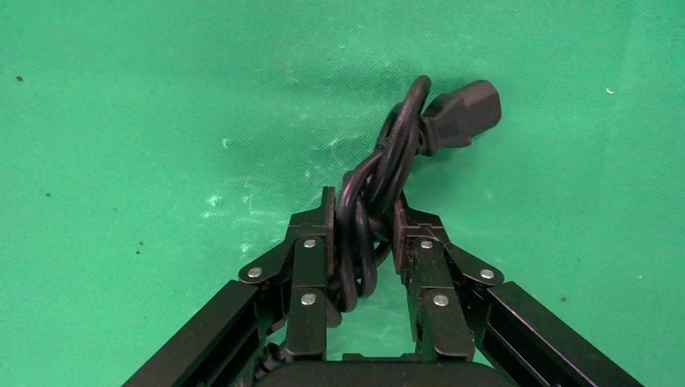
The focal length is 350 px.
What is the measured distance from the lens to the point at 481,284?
107 mm

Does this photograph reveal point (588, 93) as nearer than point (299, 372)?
No

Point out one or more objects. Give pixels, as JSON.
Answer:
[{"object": "power cord", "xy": [408, 129]}]

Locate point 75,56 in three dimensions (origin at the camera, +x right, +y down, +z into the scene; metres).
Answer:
(-0.126, -0.066, 0.164)

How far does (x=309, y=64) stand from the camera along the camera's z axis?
0.166 m

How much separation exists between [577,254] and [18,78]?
298 millimetres

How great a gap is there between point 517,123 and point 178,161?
171 millimetres

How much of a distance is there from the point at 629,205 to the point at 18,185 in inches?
12.54

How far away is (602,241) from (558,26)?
115mm

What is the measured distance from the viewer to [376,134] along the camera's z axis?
0.175 meters

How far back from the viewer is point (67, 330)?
20.2 centimetres

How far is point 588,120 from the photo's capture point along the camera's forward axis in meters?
0.173

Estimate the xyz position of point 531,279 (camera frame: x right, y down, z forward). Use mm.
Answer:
(105, 46, 196)

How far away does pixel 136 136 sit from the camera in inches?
6.82

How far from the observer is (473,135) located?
0.522ft

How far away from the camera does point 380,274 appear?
0.636 ft

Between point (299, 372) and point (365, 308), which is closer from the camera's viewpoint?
point (299, 372)
